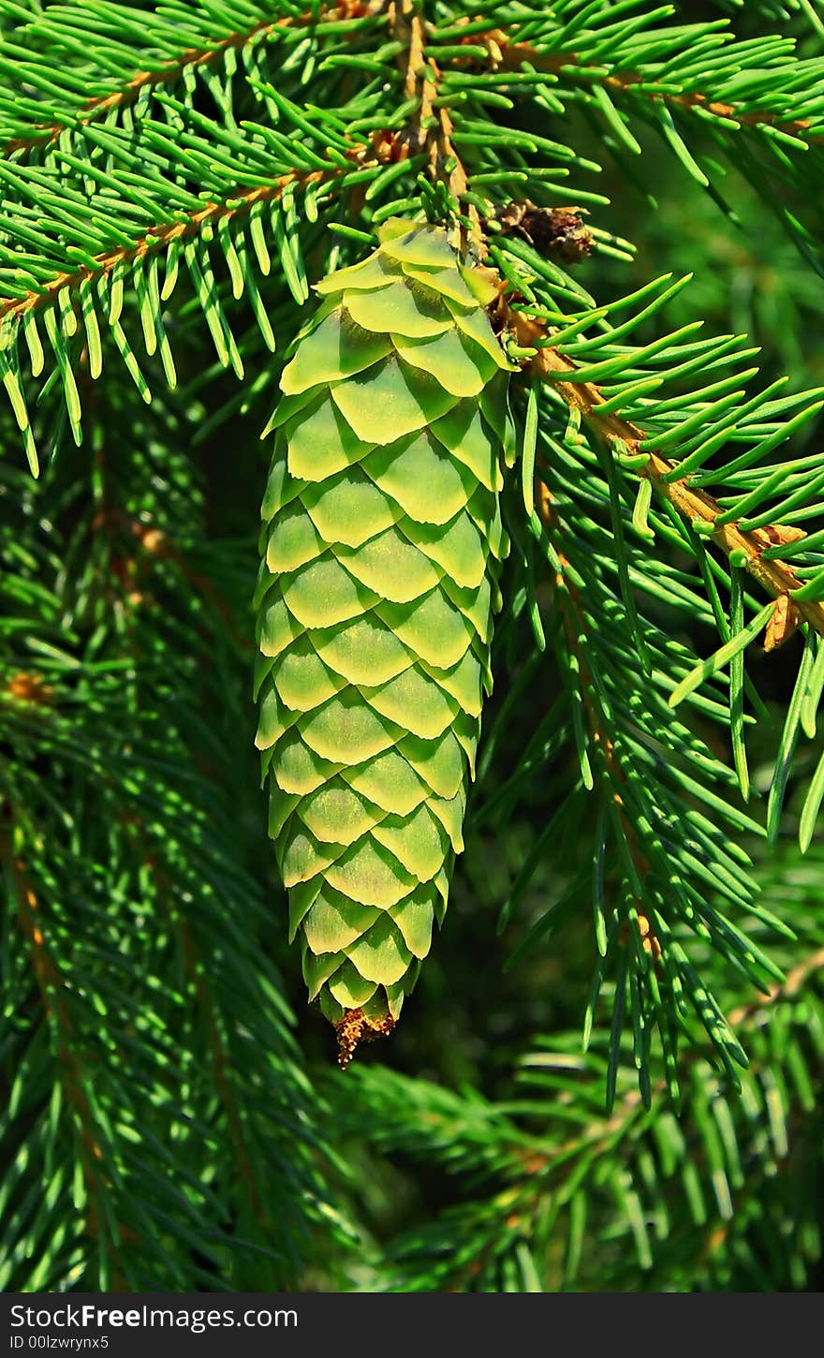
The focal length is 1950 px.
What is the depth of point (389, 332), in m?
0.265
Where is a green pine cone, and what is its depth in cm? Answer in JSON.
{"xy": [379, 612], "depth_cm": 26.4}
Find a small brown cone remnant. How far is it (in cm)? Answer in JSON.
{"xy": [547, 229], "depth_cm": 29.5}
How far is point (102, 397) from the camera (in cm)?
38.9
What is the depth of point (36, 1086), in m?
0.351
